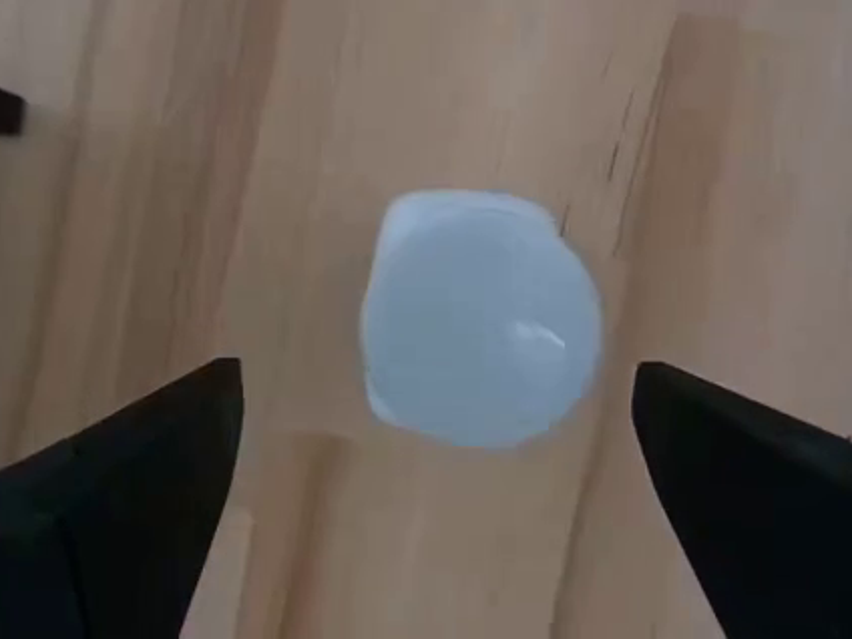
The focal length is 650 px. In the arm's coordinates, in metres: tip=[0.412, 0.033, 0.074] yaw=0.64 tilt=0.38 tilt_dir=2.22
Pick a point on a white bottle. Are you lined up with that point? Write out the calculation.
White bottle: at (483, 306)
Going straight down, the gripper lands at: (452, 397)
Gap right in the picture ≈ 0.005 m
Gap up in the picture ≈ 0.015 m
Picture right, in the arm's axes = (cos(yaw), sin(yaw)) = (cos(0.64), sin(0.64)) = (0.802, 0.597)
Picture up, in the arm's axes = (-sin(yaw), cos(yaw)) = (-0.597, 0.802)
Move = gap right * picture right + gap up * picture up = 0.005 * (0.802, 0.597) + 0.015 * (-0.597, 0.802) = (-0.005, 0.015) m
Goal = tip + move = (0.412, 0.033) + (-0.005, 0.015) = (0.407, 0.048) m
Length of the move = sqrt((-0.005)^2 + 0.015^2) = 0.016 m
Lined up (within 0.02 m)? 0.016 < 0.02, so yes
